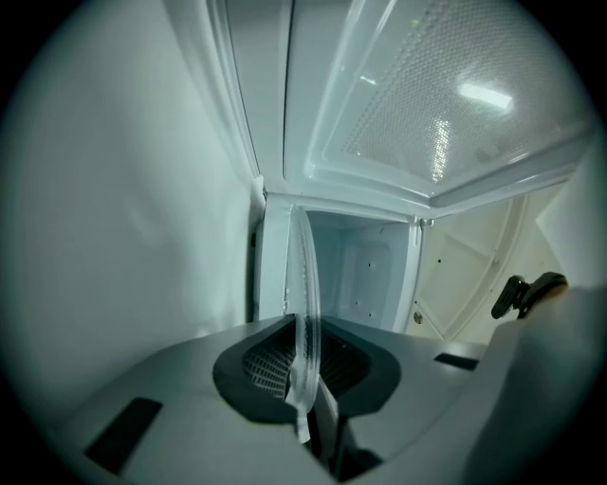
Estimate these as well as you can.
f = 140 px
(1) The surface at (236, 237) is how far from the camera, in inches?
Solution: Looks like 5.1 in.
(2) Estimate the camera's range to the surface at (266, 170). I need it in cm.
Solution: The camera is 10.6 cm from the surface at (266, 170).
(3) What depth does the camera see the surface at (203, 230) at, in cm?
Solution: Looks like 7.3 cm.
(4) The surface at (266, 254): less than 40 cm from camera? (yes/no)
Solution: yes
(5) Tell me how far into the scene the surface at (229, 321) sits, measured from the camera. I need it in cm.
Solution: Looks like 12.4 cm.
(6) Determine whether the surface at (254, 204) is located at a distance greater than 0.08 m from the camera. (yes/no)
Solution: yes
